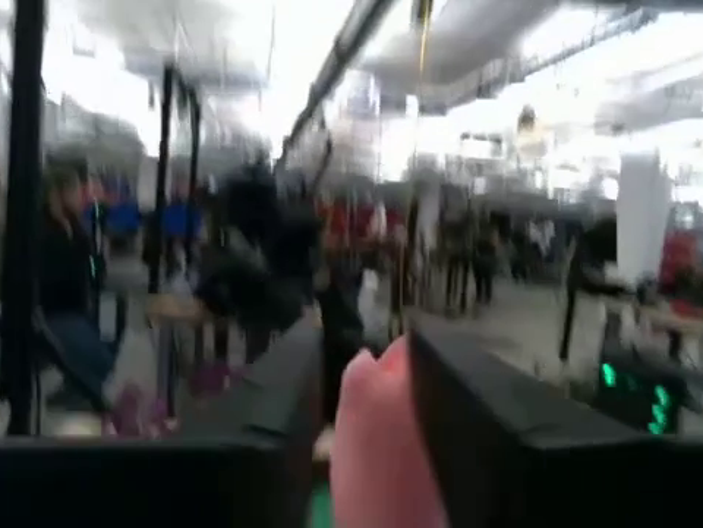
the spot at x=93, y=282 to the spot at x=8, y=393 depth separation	1448 millimetres.
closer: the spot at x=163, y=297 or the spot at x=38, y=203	The spot at x=38, y=203.
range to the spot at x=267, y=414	62 millimetres.
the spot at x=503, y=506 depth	67 millimetres.
